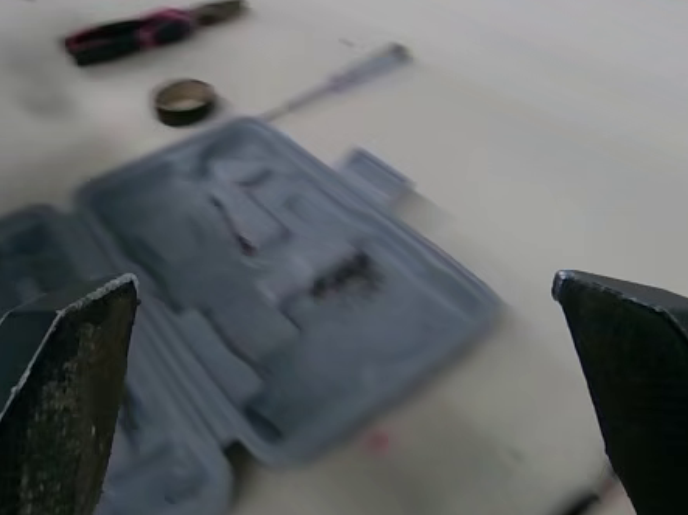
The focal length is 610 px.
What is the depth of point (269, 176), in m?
0.323
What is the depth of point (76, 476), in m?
0.074
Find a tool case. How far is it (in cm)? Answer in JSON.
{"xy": [297, 309], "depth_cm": 25.9}
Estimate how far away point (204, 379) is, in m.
0.230
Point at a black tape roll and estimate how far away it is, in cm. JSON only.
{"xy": [184, 101], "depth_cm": 39.8}
